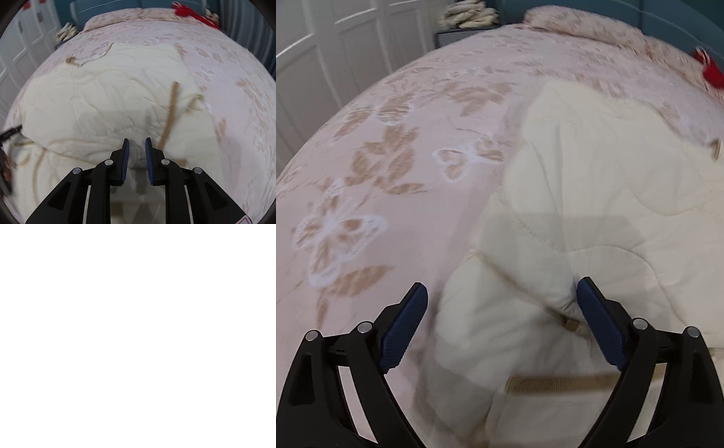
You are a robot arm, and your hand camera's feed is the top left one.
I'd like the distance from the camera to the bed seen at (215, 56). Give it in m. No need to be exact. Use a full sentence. The camera is separated from the bed seen at (215, 56) by 0.26 metres.
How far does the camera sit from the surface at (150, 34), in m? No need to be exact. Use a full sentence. From the lens, the surface at (150, 34) is about 0.40 metres away.
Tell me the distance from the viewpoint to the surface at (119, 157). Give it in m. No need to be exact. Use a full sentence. The distance from the camera to the surface at (119, 157) comes out to 0.08 metres.
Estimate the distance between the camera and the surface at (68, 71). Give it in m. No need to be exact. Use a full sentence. The surface at (68, 71) appears at a camera distance of 0.28 metres.
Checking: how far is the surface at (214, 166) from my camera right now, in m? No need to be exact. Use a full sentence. Looking through the camera, the surface at (214, 166) is about 0.10 metres away.
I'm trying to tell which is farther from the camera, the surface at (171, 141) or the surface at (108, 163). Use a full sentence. Checking the surface at (171, 141) against the surface at (108, 163), the farther from the camera turns out to be the surface at (171, 141).
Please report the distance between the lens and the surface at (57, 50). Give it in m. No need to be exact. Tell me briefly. The surface at (57, 50) is at a depth of 0.59 metres.
